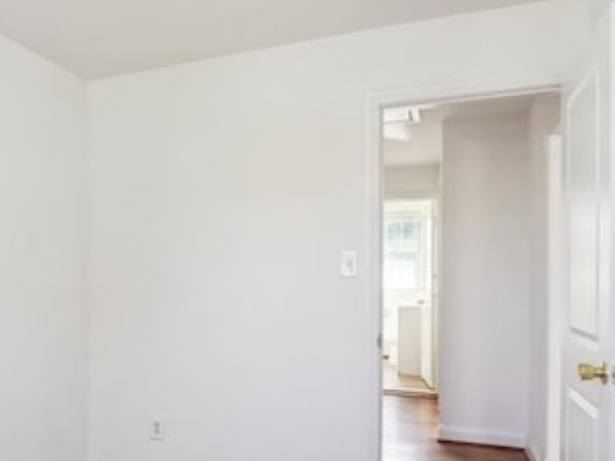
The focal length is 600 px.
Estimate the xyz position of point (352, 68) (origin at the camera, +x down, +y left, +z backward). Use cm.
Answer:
(-78, -19, -310)

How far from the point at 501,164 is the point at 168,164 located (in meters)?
2.61

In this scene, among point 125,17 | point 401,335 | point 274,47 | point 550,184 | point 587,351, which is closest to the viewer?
point 587,351

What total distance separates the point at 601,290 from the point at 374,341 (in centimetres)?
113

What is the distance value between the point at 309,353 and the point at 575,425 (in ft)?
3.80

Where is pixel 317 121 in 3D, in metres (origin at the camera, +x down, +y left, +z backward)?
(-0.54, -0.02, -3.14)

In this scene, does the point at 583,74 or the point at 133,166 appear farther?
the point at 133,166

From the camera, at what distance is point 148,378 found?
10.7 ft

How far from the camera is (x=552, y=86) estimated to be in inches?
116

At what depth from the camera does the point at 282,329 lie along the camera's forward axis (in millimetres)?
3110

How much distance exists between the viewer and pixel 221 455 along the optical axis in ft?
10.3

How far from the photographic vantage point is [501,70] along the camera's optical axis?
9.72 feet

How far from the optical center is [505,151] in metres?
4.82

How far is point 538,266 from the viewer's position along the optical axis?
4.20 metres

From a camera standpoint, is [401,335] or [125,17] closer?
[125,17]

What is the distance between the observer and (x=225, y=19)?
9.20 ft

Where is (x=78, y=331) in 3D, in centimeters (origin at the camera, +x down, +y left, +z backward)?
(58, 132, -324)

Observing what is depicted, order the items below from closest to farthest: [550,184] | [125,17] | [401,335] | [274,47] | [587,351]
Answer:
[587,351] < [125,17] < [274,47] < [550,184] < [401,335]

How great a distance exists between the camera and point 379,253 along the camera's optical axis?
9.97 ft

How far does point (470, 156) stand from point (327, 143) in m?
2.06

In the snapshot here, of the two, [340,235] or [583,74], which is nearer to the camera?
[583,74]

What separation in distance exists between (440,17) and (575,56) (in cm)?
60

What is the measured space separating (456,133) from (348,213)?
7.06ft
